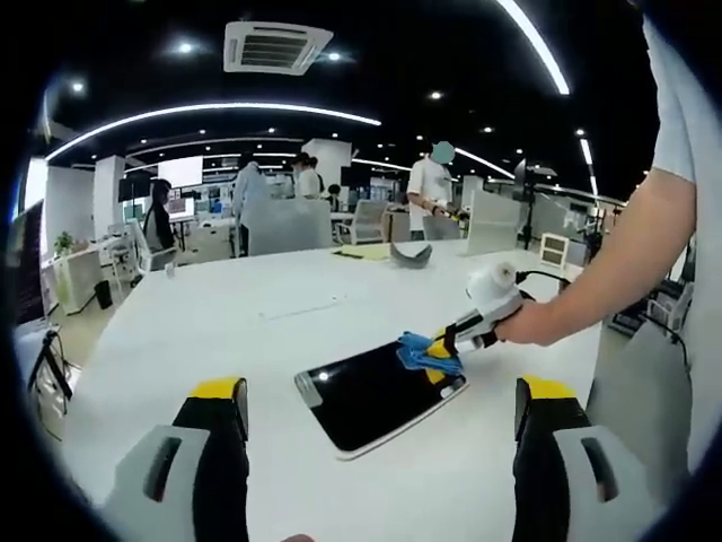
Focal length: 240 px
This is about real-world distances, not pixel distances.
measured distance the point at x=481, y=324 to the point at x=484, y=402:
121 mm
the point at x=386, y=189 z distance from camera:
5669 mm
measured depth of the point at x=425, y=263:
968 mm
